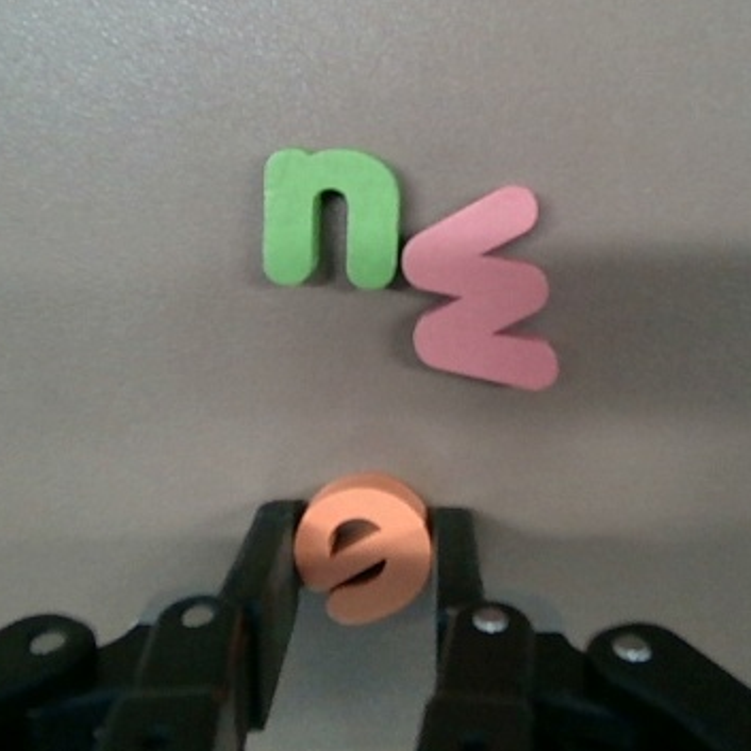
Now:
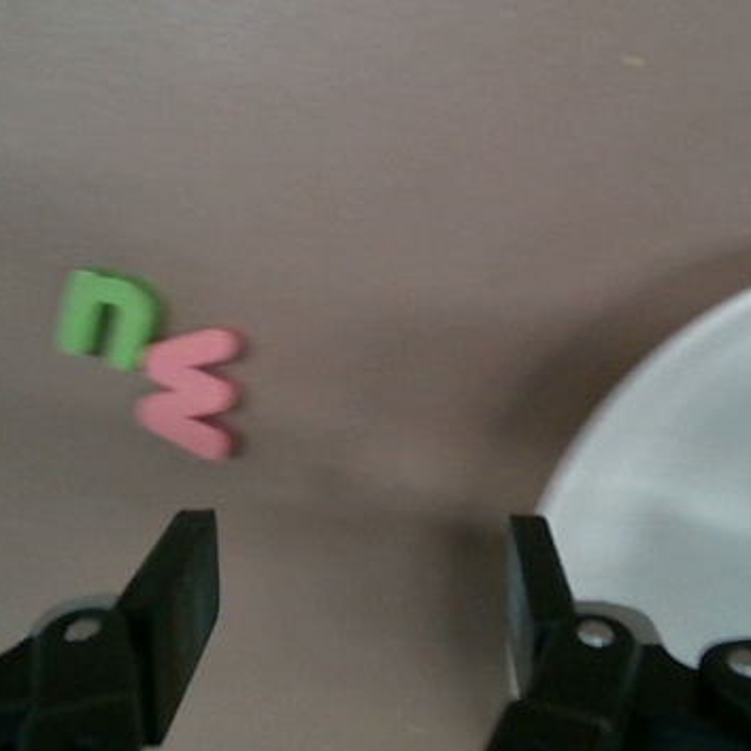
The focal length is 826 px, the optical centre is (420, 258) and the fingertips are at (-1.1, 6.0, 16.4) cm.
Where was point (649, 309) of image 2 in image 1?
out of view
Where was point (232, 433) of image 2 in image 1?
[560, 343]
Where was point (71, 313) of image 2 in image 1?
[275, 213]
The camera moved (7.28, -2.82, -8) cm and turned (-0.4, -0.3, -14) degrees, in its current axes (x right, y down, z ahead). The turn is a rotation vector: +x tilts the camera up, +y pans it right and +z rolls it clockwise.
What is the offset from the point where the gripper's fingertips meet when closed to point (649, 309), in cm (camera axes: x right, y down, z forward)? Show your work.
Same point in image 1: out of view, so can't triangulate
Depth by eye ≈ 21.4 cm
Right of the camera = (x − centre x) × depth ÷ focal length = (649 − 420) × 21.4 ÷ 826 = 5.9 cm
Down from the camera = (y − centre y) × depth ÷ focal length = (309 − 258) × 21.4 ÷ 826 = 1.3 cm
From the fingertips = (right, down, depth) − fingertips = (5.9, 1.3, 21.4) − (-1.1, 6.0, 16.4) = (7.0, -4.7, 5.0) cm
Between the fingers? no
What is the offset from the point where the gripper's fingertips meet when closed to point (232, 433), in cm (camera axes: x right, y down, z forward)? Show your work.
Same point in image 1: (560, 343)
Lens distortion: small
Corrected for the turn = (560, 343) rotated by (0.4, 0.3, 14) degrees = (540, 369)
Shift in x = 540 − 232 = 308 px
Pixels from centre = 540 − 420 = 120 px
Depth = (focal length × move right − pixels from centre × move ahead) ÷ shift = (826 × 7.28 − 120 × (-8)) ÷ 308 = (6013.28 − (-960)) ÷ 308 = 6973.28 ÷ 308 = 22.6 cm
Right of the camera = (x − centre x) × depth ÷ focal length = (232 − 420) × 22.6 ÷ 826 = -5.1 cm
Down from the camera = (y − centre y) × depth ÷ focal length = (433 − 258) × 22.6 ÷ 826 = 4.8 cm
From the fingertips = (right, down, depth) − fingertips = (-5.1, 4.8, 22.6) − (-1.1, 6.0, 16.4) = (-4.0, -1.2, 6.2) cm
Between the fingers? no
